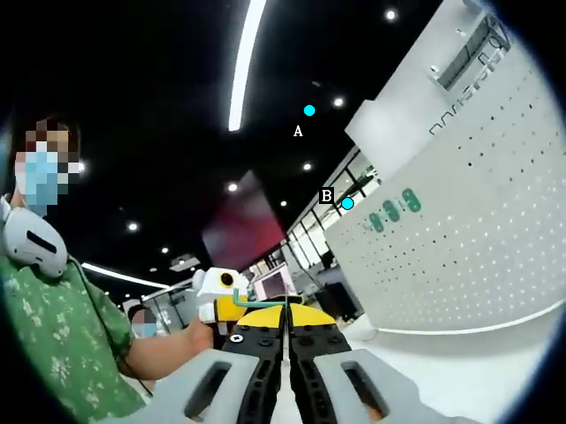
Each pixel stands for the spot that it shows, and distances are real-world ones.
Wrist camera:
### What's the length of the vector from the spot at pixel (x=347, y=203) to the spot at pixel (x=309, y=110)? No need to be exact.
I get 8 feet.

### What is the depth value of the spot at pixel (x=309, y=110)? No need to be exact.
About 9 feet from the camera.

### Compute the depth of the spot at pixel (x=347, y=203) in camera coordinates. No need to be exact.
Depth: 14 feet.

